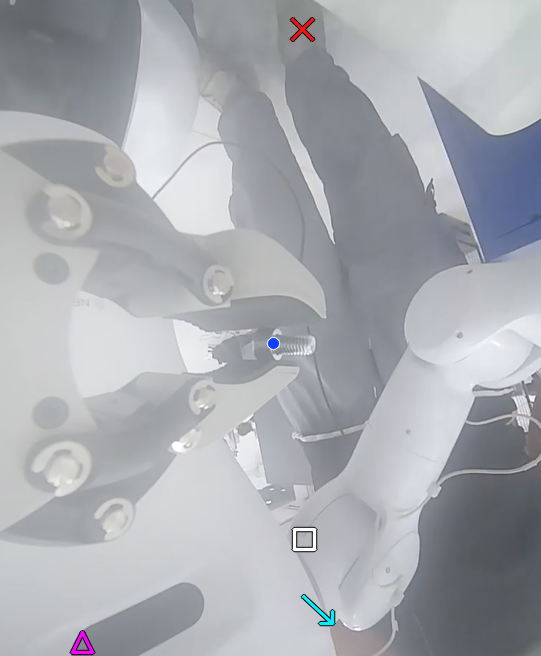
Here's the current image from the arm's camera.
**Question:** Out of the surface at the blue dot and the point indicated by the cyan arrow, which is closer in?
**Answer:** surface at the blue dot

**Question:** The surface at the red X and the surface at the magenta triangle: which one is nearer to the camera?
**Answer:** surface at the magenta triangle

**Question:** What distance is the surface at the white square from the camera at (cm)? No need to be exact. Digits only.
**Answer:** 35

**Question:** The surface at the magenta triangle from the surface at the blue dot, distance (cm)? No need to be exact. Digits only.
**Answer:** 19

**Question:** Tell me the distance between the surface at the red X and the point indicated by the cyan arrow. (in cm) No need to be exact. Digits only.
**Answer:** 117

